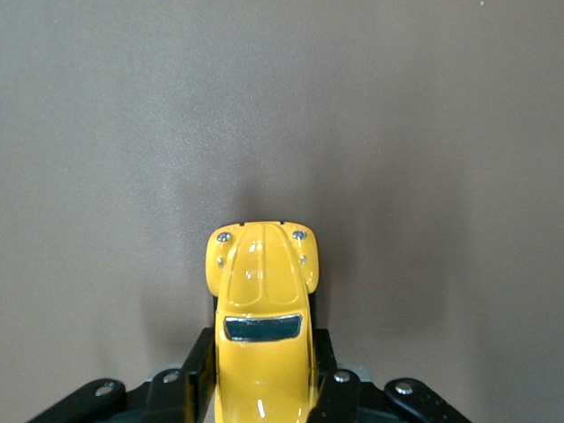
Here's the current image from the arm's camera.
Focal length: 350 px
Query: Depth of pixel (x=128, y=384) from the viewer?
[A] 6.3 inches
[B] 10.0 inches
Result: A
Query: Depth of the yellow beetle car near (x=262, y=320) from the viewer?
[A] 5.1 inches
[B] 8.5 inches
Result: A
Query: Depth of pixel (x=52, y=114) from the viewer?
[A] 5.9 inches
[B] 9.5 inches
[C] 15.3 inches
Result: A
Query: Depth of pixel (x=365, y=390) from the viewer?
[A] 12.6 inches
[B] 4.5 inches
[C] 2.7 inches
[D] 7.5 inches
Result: B
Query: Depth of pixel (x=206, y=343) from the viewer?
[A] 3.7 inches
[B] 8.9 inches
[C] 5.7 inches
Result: C
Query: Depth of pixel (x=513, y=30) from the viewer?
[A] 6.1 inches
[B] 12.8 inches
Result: A
